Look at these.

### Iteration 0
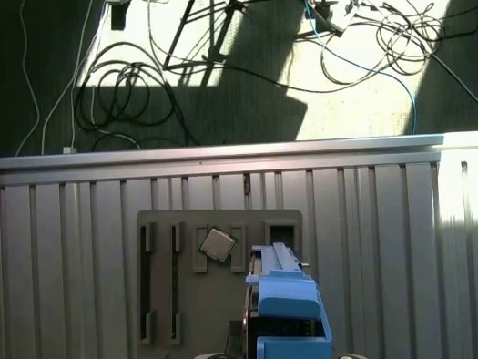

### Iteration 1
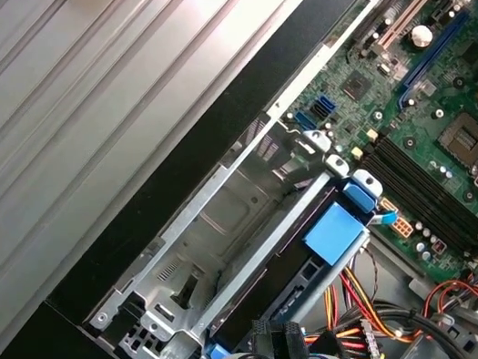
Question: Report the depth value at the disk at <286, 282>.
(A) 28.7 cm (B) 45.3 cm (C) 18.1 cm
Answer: (C)

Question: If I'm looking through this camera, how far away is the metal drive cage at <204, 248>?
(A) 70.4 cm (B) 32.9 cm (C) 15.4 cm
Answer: (B)

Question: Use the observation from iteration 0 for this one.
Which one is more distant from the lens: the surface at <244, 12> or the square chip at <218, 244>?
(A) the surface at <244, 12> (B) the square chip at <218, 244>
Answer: (A)

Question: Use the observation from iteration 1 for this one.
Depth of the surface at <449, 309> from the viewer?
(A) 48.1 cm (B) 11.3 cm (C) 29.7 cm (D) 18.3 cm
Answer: (C)

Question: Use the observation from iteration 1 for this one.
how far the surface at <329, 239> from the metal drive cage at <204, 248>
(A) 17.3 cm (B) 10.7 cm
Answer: (A)

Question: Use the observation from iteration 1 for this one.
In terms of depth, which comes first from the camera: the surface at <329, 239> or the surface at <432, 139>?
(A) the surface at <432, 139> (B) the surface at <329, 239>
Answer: (B)

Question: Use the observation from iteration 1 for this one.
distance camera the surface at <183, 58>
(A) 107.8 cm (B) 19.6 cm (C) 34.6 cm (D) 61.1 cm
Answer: (C)

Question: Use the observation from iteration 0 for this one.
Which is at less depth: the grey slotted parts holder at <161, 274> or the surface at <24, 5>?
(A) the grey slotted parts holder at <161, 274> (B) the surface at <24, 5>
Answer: (A)

